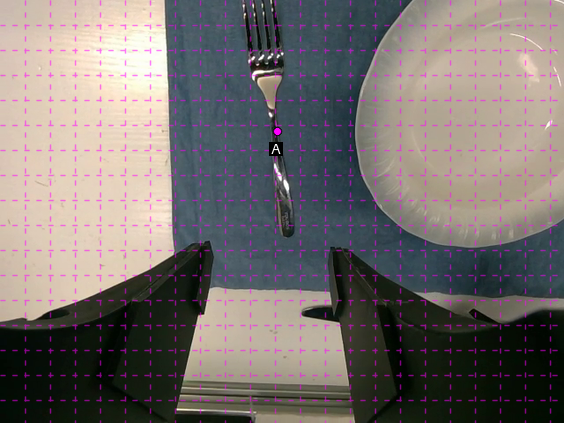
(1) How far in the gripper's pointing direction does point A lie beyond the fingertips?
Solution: 14.7 centimeters
